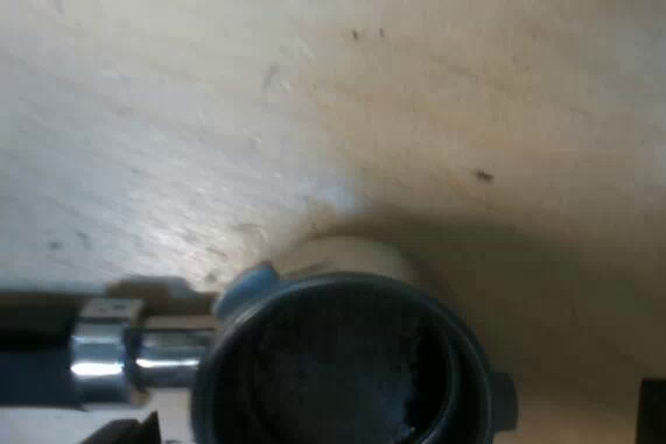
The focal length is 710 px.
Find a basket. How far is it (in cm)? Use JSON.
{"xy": [344, 402], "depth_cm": 17.6}
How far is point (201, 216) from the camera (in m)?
0.173
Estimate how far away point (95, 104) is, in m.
0.170
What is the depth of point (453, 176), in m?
0.168
